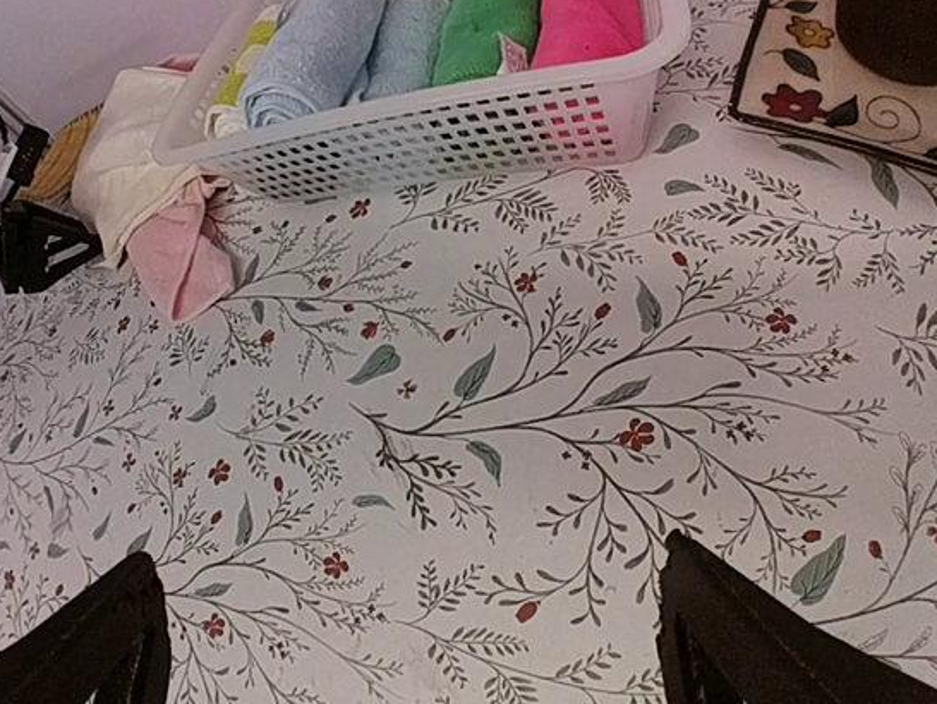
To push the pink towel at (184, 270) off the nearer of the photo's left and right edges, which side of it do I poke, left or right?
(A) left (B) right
(B)
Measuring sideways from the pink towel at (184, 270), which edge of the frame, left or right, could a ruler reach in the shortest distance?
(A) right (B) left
(B)
